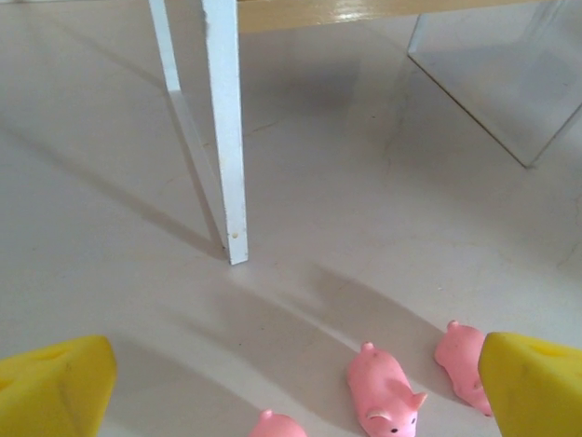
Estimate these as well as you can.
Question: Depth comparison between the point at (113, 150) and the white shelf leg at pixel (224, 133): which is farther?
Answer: The point at (113, 150)

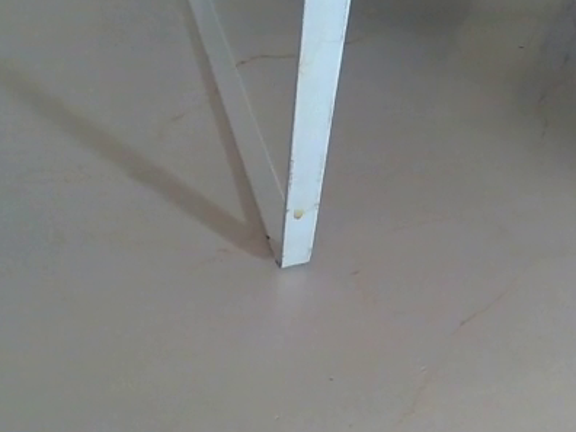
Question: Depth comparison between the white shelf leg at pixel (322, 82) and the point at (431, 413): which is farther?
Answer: The point at (431, 413)

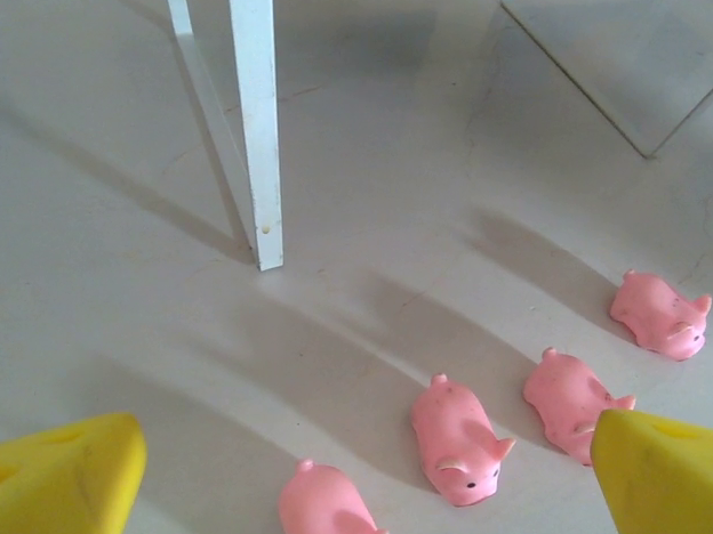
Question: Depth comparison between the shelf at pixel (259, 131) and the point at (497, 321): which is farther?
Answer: The point at (497, 321)

